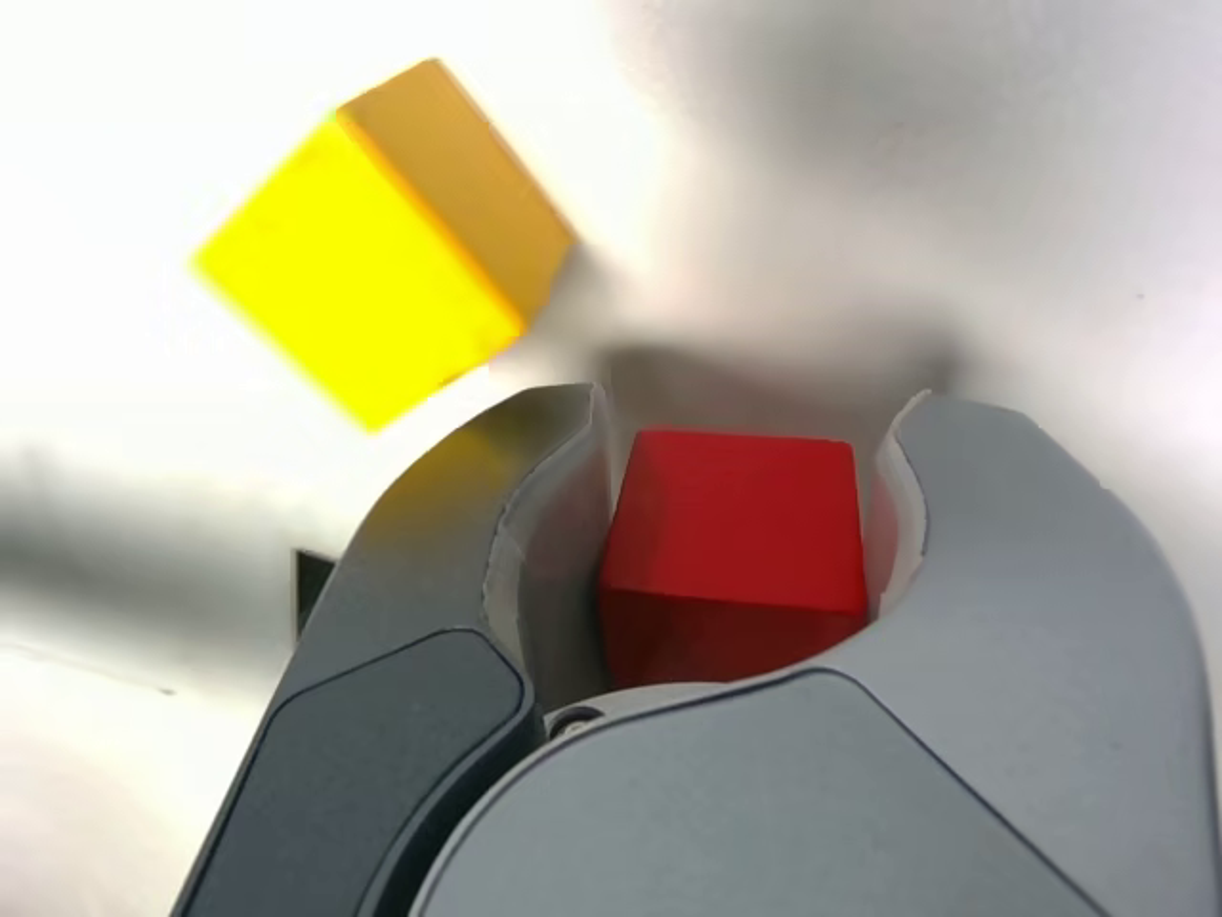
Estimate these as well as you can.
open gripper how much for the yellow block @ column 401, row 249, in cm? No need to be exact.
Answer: around 5 centimetres
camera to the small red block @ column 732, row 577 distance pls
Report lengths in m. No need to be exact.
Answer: around 0.11 metres
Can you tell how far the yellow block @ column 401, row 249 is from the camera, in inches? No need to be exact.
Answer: around 4 inches
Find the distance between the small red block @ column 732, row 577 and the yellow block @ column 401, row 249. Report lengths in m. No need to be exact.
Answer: around 0.07 metres
